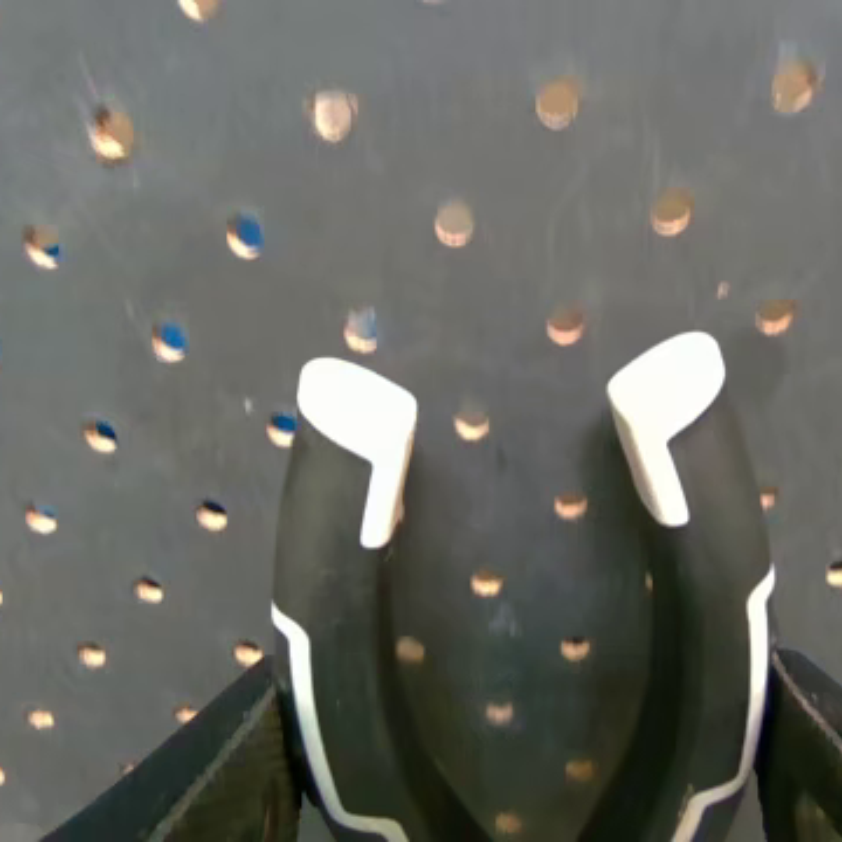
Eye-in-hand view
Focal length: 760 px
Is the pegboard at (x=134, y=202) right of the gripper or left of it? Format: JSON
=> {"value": "left"}
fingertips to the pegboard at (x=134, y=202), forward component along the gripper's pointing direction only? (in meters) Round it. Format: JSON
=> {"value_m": 0.02}
